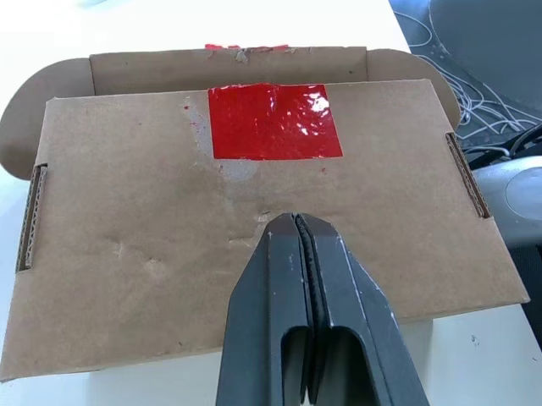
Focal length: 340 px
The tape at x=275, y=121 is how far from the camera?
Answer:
11.2 centimeters.
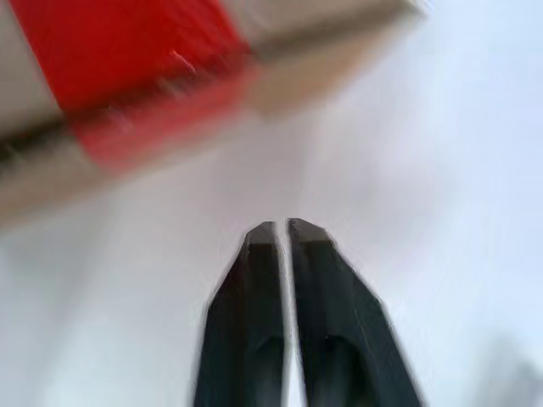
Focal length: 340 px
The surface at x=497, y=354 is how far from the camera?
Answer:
14.9 centimeters.
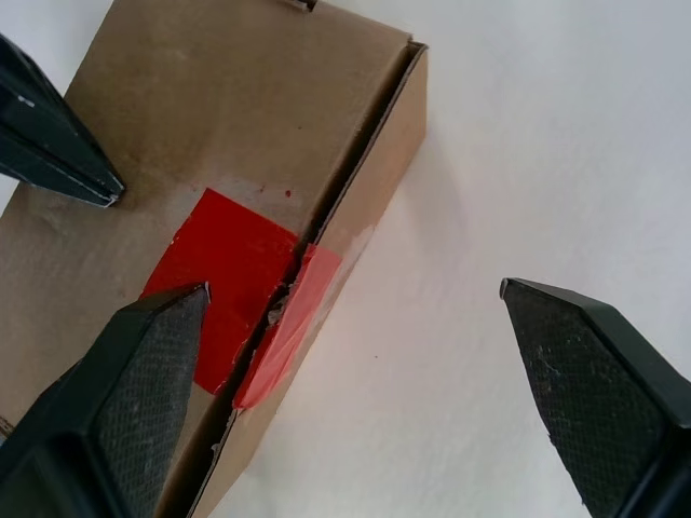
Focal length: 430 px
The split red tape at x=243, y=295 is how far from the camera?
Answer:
10.5 centimeters.
